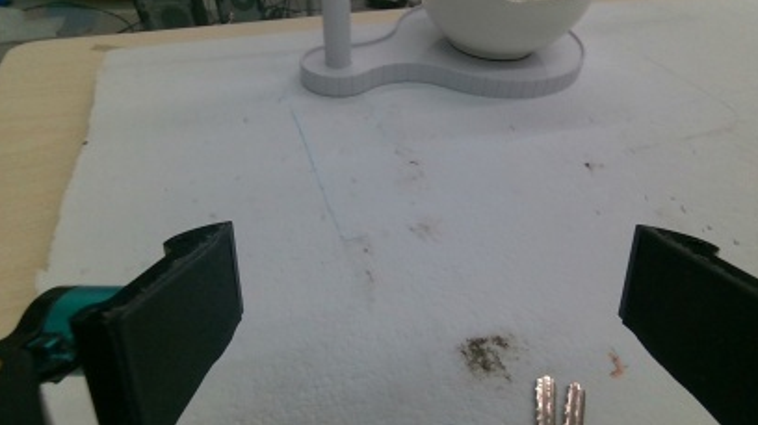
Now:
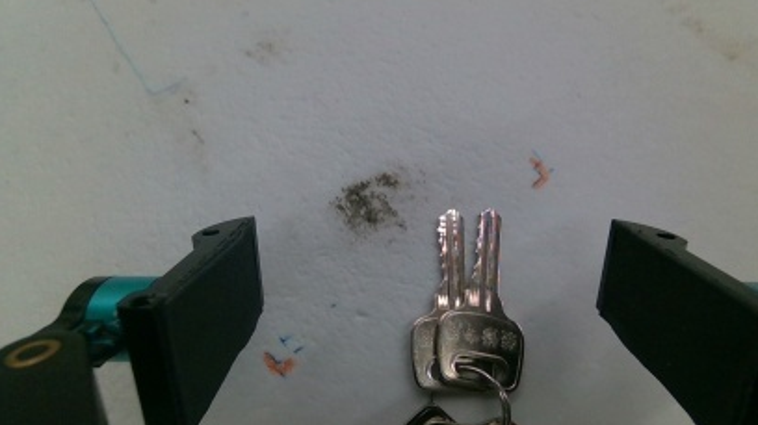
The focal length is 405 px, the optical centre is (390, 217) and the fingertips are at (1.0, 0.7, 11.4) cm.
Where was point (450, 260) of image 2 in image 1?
[544, 415]
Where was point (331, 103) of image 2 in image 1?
[465, 276]
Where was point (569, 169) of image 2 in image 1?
[640, 369]
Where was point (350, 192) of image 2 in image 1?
[472, 342]
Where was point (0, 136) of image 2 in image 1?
[243, 243]
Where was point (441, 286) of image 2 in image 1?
out of view
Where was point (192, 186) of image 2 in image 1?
[360, 309]
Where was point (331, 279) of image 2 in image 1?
[451, 404]
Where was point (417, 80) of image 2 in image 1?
[527, 275]
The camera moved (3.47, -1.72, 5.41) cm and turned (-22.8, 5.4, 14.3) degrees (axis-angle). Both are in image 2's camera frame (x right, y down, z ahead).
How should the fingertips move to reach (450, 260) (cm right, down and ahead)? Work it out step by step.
Match in image 1: (544, 415)
Lens distortion: small
Without the rotation = (544, 415) rotated by (22.8, -5.4, -14.3) degrees = (511, 205)
Disparity in x = 511 − 450 = 61 px
Pixels from centre = 511 − 390 = 121 px
Depth = (focal length × move right − pixels from centre × move ahead) ÷ disparity = (405 × 3.47 − 121 × 5.41) ÷ 61 = (1405.35 − 654.61) ÷ 61 = 750.74 ÷ 61 = 12.3 cm
Right of the camera = (x − centre x) × depth ÷ focal length = (450 − 390) × 12.3 ÷ 405 = 1.8 cm
Down from the camera = (y − centre y) × depth ÷ focal length = (260 − 217) × 12.3 ÷ 405 = 1.3 cm
From the fingertips = (right, down, depth) − fingertips = (1.8, 1.3, 12.3) − (1.0, 0.7, 11.4) = (0.8, 0.6, 0.9) cm
Between the fingers? maybe
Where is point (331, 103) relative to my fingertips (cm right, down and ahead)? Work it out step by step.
Match in image 1: (465, 276)
Lens distortion: small
Without the rotation = (465, 276) rotated by (22.8, -5.4, -14.3) degrees = (420, 98)
Disparity in x = 420 − 331 = 89 px
Pixels from centre = 420 − 390 = 30 px
Depth = (focal length × move right − pixels from centre × move ahead) ÷ disparity = (405 × 3.47 − 30 × 5.41) ÷ 89 = (1405.35 − 162.3) ÷ 89 = 1243.05 ÷ 89 = 14.0 cm
Right of the camera = (x − centre x) × depth ÷ focal length = (331 − 390) × 14.0 ÷ 405 = -2.0 cm
Down from the camera = (y − centre y) × depth ÷ focal length = (103 − 217) × 14.0 ÷ 405 = -3.9 cm
From the fingertips = (right, down, depth) − fingertips = (-2.0, -3.9, 14.0) − (1.0, 0.7, 11.4) = (-3.0, -4.6, 2.6) cm
Between the fingers? no
